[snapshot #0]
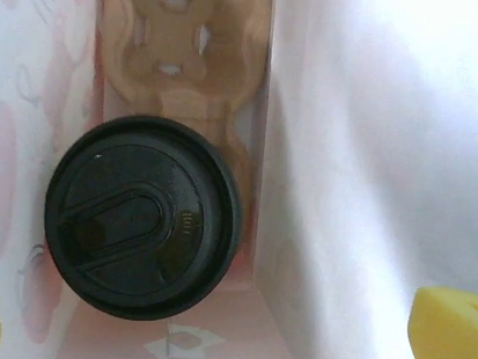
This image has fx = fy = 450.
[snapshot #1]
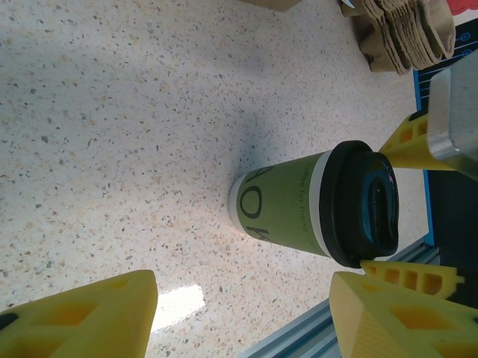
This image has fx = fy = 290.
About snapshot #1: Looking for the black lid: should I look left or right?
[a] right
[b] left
a
